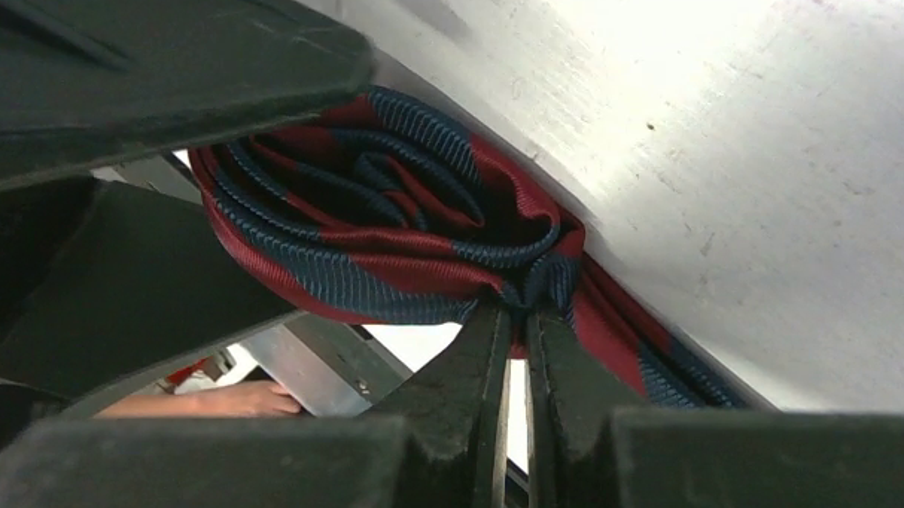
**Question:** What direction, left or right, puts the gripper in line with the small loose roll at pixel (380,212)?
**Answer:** Left.

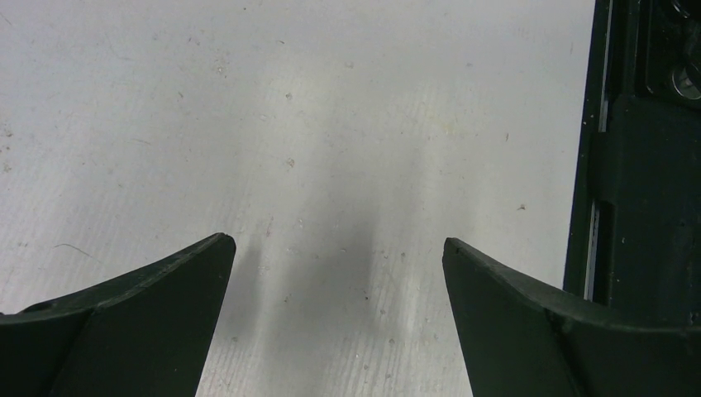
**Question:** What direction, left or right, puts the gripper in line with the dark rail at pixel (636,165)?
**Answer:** Right.

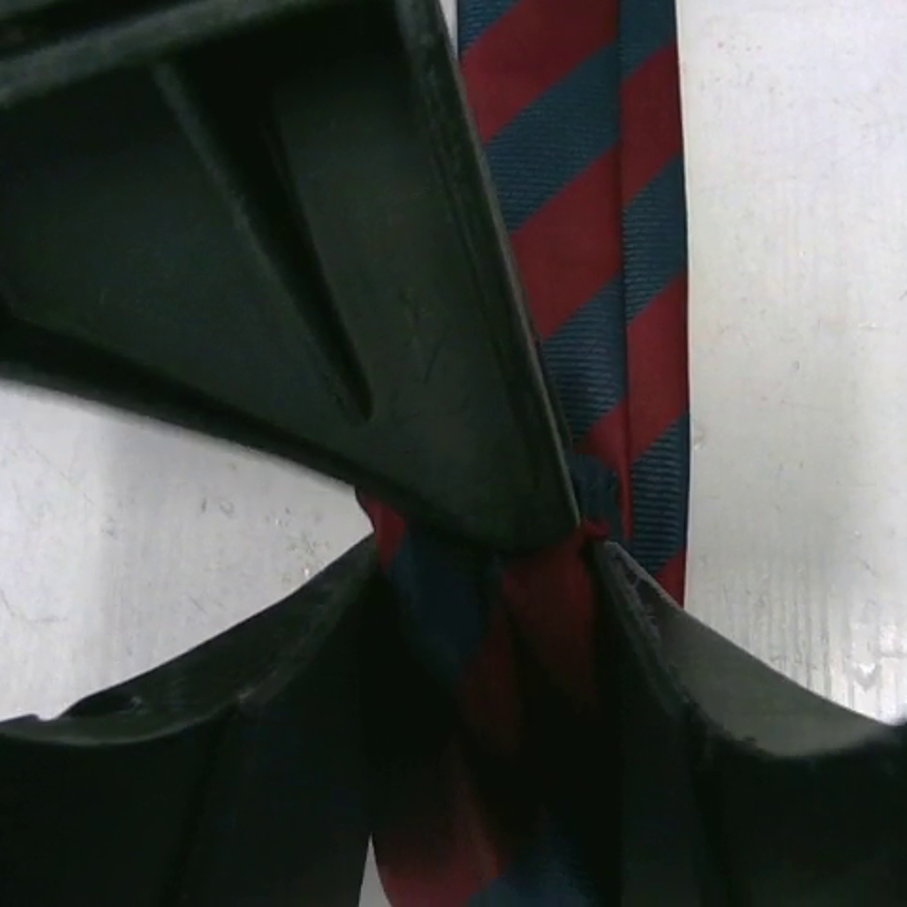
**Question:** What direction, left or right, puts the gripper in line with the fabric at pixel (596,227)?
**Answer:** Right.

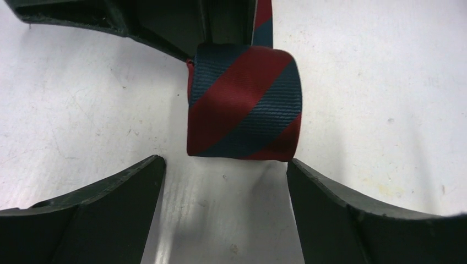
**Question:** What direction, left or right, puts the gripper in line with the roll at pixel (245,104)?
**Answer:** Right.

